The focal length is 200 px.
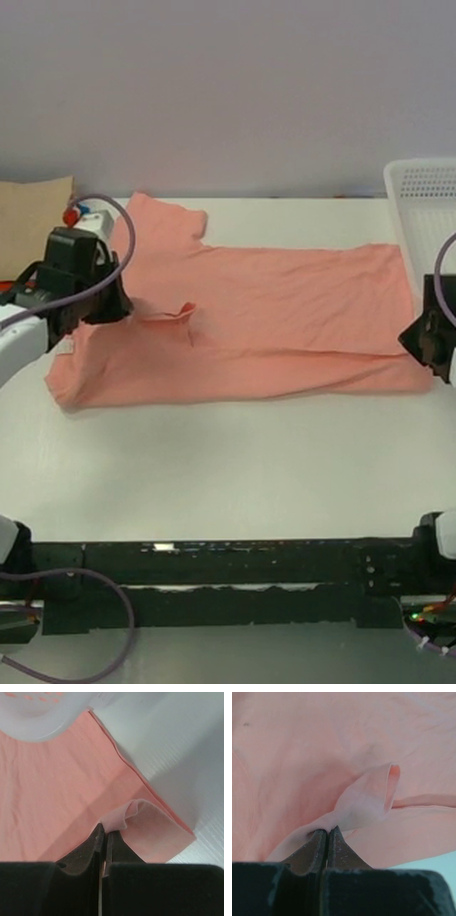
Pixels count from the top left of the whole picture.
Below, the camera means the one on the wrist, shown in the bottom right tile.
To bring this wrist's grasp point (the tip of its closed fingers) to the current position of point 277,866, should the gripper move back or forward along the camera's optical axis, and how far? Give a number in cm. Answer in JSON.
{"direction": "back", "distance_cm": 11.4}

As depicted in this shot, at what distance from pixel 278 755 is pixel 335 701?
109mm

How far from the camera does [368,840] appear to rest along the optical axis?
12.27 inches

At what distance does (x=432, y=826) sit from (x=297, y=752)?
0.26 metres

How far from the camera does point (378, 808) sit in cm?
18.6

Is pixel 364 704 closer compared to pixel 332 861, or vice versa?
pixel 332 861

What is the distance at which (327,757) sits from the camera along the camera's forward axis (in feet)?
0.92

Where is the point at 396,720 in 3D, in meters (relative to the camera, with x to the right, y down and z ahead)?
(0.082, -0.131, 0.316)

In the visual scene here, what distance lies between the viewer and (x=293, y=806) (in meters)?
0.27

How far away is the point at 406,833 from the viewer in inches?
13.19

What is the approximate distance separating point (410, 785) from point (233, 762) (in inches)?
10.34

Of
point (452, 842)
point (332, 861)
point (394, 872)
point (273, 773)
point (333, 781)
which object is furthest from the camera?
point (452, 842)

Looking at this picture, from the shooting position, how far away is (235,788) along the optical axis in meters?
0.24

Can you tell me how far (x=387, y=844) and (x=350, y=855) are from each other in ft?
0.81

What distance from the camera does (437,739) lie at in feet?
1.14

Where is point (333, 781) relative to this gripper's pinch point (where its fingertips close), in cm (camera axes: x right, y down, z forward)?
(-0.4, -5.0, 13.7)

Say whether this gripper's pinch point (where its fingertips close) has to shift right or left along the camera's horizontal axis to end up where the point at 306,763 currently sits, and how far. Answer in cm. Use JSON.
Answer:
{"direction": "left", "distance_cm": 4.0}

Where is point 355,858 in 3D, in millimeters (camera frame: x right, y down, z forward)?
(5, 23, 86)

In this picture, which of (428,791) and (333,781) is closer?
(333,781)

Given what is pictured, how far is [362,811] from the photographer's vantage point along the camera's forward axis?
0.577ft

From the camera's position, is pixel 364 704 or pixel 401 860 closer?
pixel 364 704

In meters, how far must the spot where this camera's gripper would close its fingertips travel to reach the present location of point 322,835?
0.03

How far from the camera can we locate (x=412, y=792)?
13.21 inches

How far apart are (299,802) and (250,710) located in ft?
0.42

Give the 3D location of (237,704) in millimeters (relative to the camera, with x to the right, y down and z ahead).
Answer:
(-128, -120, 237)

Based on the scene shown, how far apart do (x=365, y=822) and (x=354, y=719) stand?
176 mm

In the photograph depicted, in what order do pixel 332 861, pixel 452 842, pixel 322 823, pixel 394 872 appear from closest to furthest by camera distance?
pixel 394 872 → pixel 332 861 → pixel 322 823 → pixel 452 842
